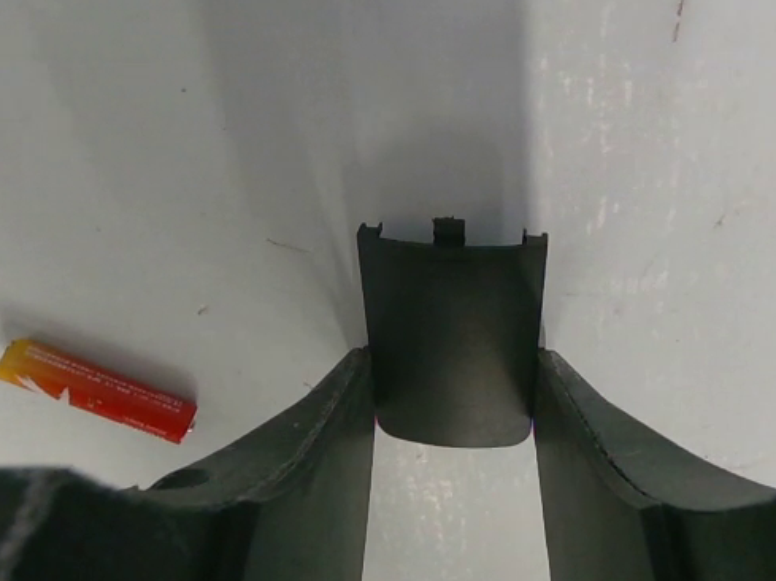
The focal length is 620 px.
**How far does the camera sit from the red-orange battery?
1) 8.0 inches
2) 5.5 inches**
2)

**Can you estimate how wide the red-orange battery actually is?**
0.4 inches

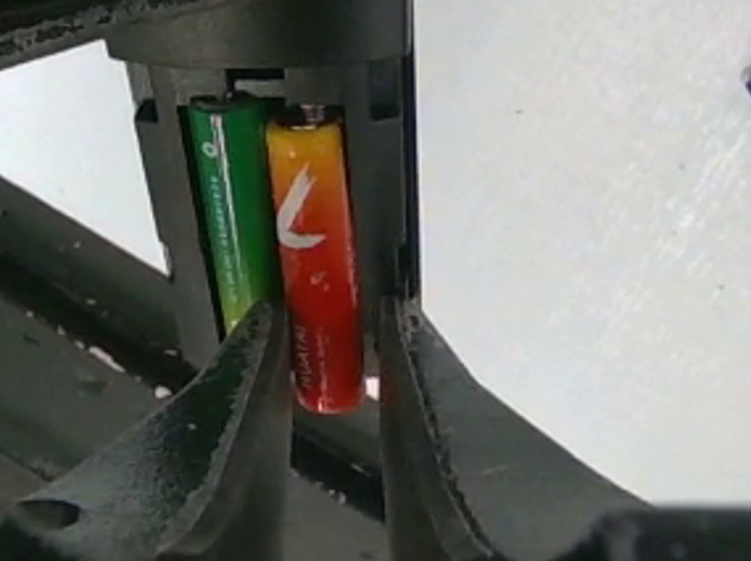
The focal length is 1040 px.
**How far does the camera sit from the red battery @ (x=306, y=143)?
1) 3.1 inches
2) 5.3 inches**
2)

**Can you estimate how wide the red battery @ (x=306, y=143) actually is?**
0.4 inches

